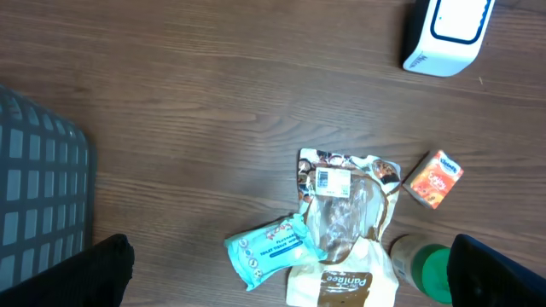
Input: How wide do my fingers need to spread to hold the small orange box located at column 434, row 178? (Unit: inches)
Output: Something like 3.1in.
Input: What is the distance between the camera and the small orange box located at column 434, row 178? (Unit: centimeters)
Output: Approximately 40.1cm.
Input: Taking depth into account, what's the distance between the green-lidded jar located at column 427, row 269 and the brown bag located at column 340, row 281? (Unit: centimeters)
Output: About 11.1cm.
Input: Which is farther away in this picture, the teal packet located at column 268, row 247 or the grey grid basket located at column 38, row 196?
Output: The teal packet is further away.
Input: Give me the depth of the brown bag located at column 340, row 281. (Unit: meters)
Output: It's about 0.379m away.
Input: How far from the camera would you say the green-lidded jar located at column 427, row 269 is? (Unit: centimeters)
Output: The depth is 33.2cm.
